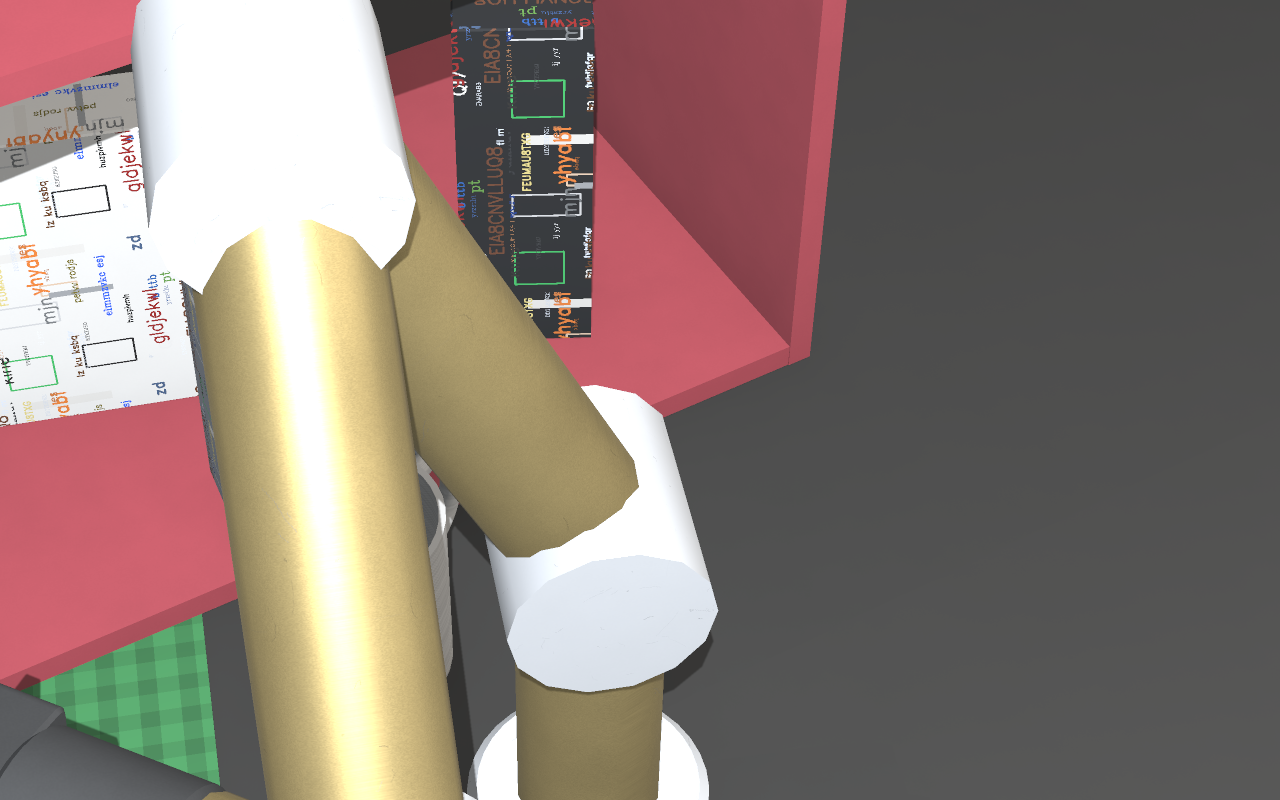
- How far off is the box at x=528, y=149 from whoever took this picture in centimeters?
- roughly 112.7 centimeters
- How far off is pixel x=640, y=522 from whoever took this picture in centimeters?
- roughly 85.9 centimeters
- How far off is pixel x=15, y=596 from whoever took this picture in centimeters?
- roughly 109.9 centimeters
